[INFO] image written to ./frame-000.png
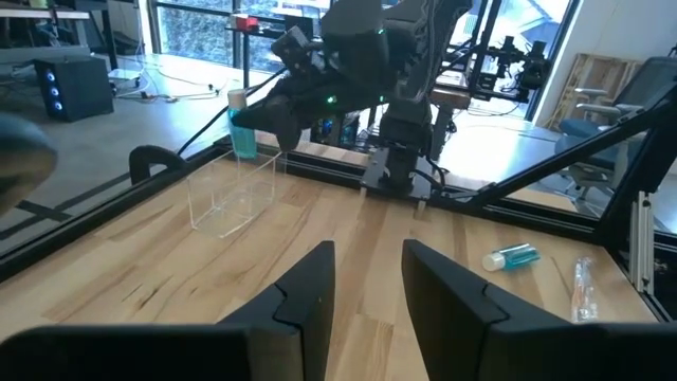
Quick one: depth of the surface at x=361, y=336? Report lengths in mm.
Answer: 352 mm.
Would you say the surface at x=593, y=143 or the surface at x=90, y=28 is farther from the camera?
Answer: The surface at x=90, y=28.
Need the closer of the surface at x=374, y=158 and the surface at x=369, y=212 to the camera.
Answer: The surface at x=369, y=212.
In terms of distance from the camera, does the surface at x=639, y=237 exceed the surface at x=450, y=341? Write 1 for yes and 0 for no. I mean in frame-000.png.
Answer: 1
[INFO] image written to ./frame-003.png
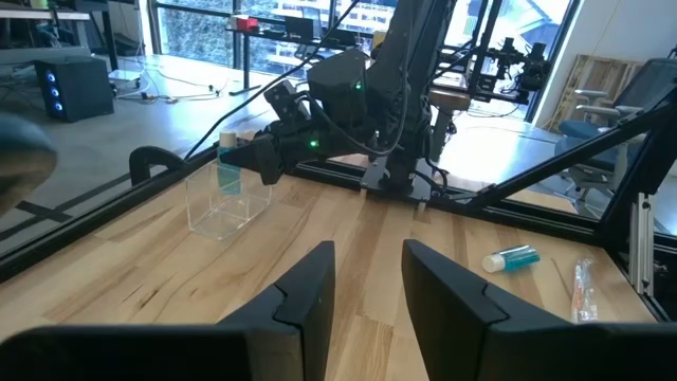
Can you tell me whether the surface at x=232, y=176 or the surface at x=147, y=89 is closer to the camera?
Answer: The surface at x=232, y=176.
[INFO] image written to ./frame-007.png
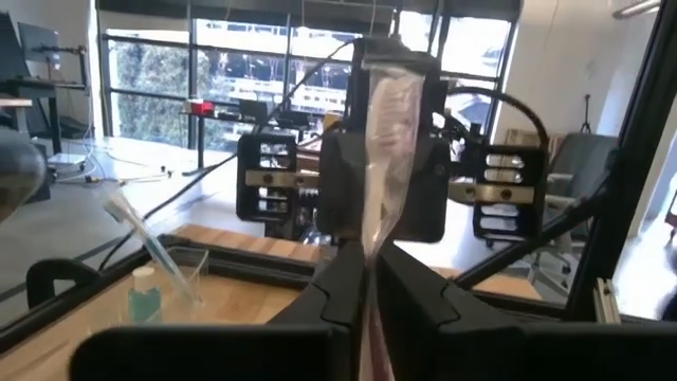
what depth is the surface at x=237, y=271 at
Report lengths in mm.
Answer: 588 mm.
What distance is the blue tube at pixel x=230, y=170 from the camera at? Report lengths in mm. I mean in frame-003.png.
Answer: 479 mm.
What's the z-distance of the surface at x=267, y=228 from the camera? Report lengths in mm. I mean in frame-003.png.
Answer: 504 mm.
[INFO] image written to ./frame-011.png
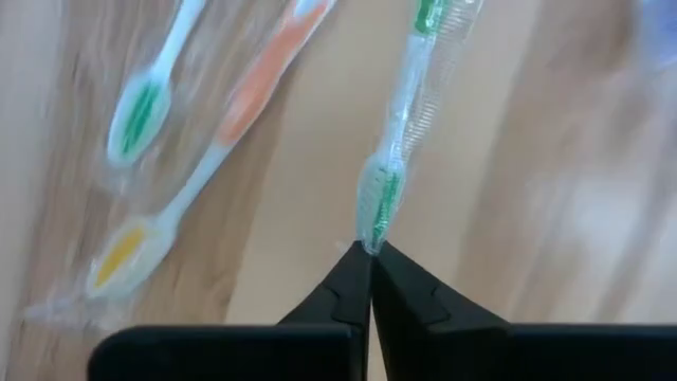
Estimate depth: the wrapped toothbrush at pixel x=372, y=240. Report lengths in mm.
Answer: 98 mm.
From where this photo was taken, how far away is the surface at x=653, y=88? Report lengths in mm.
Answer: 164 mm.
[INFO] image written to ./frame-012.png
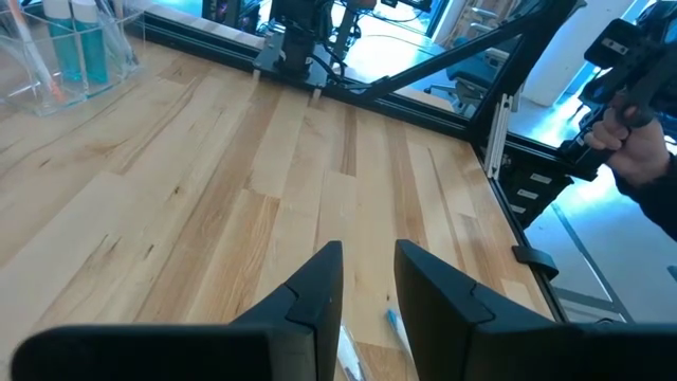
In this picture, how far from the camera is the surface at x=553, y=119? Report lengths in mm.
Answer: 3629 mm.
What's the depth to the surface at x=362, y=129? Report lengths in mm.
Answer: 564 mm.
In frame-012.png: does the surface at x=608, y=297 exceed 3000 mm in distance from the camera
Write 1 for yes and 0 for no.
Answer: 0
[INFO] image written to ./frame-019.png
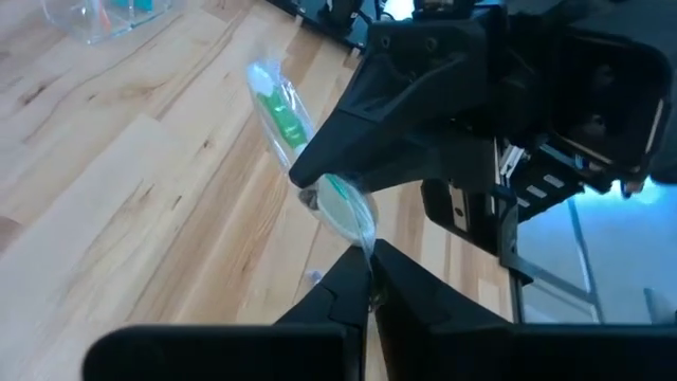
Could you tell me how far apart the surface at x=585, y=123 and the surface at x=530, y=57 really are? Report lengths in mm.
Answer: 33 mm.
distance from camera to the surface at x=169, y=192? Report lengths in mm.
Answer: 327 mm.
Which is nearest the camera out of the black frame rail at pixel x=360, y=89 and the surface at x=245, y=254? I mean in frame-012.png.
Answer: The surface at x=245, y=254.
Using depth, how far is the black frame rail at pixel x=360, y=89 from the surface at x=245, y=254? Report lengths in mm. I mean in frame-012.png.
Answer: 415 mm.
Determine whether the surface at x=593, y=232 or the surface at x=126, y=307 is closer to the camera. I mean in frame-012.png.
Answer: The surface at x=126, y=307.
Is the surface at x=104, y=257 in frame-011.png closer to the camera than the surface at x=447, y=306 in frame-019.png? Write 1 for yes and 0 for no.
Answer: 0
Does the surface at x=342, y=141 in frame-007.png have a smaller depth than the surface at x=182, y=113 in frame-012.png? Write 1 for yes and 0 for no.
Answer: 1
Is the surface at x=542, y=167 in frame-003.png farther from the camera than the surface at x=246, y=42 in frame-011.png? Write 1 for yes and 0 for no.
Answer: 1
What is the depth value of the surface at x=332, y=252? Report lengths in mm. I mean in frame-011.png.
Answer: 145 mm.
